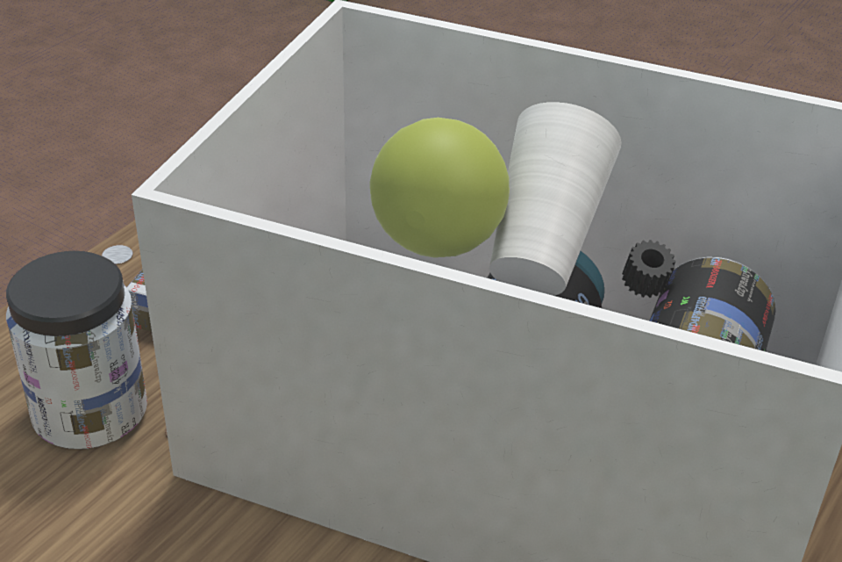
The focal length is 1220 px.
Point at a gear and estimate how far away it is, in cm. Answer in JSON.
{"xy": [648, 269], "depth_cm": 76.0}
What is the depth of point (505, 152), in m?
0.85
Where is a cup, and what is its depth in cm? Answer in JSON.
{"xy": [552, 194], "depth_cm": 70.4}
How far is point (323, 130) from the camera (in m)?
0.86
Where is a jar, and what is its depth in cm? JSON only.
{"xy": [76, 349], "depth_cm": 74.7}
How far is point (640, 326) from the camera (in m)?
0.58
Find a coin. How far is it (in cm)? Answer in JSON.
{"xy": [118, 254], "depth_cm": 97.0}
